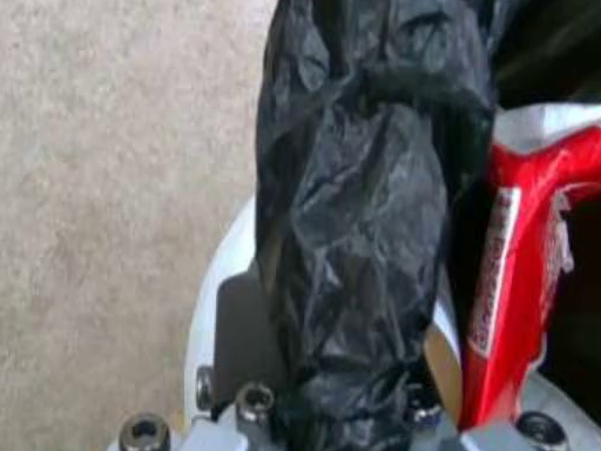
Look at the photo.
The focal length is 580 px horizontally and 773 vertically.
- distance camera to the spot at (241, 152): 579mm
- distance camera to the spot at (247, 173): 575mm
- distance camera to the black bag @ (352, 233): 103mm
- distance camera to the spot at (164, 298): 502mm
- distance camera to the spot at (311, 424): 100mm
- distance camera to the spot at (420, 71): 110mm
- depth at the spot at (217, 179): 560mm
